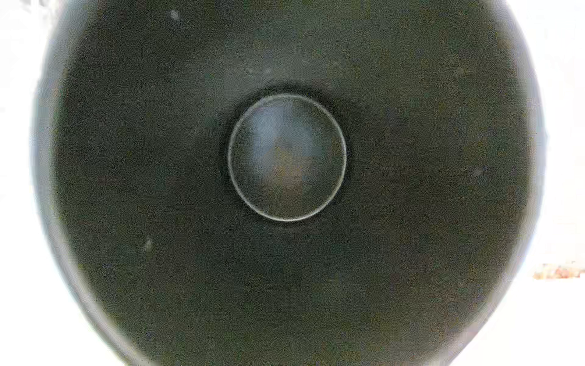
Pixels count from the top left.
Input: what's the real distance the spot at (x=314, y=346) to the spot at (x=521, y=341)
No need to be exact.
Output: Approximately 240 millimeters.
Input: I want to know how far the spot at (x=66, y=34) is from the camera. No need to be exact.
Output: The camera is 43 millimeters from the spot at (x=66, y=34).
Input: Could you figure out which of the spot at (x=58, y=104) and the spot at (x=521, y=341) is farther away?
Output: I'd go with the spot at (x=521, y=341).
Input: When you look at this picture and think about how far things are from the camera, which would you say is nearer, the spot at (x=314, y=346) or the spot at (x=285, y=285)?
Output: The spot at (x=314, y=346), it seems.
Input: Estimate the camera's range to the spot at (x=515, y=242). No need to be exact.
Output: Roughly 50 millimeters.
Input: Find the depth of the spot at (x=55, y=116). No need to be exact.
Output: About 45 millimeters from the camera.
Input: I'd like to know the distance between the spot at (x=515, y=242) and the spot at (x=285, y=285). No need to be exact.
Output: It's about 72 millimeters.
